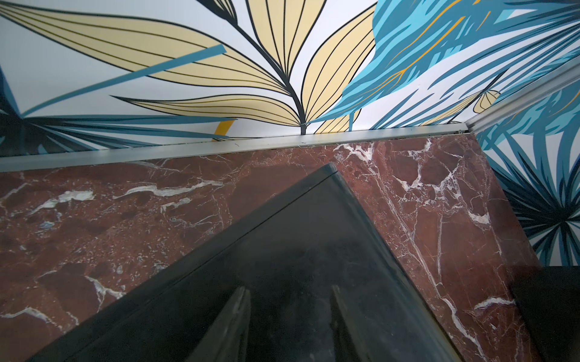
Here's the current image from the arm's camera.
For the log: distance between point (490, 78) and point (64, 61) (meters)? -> 0.639 metres
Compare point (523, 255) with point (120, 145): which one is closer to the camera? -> Point (120, 145), I think.
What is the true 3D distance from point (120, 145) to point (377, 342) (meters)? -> They're about 0.361 metres apart.
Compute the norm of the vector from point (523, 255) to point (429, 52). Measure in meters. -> 0.483 metres or so.
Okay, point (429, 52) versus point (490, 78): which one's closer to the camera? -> Pretty sure it's point (429, 52).
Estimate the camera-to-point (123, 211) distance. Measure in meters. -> Around 0.254 metres.
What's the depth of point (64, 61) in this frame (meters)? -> 0.176 metres.
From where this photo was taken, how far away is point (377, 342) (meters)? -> Close to 0.062 metres.
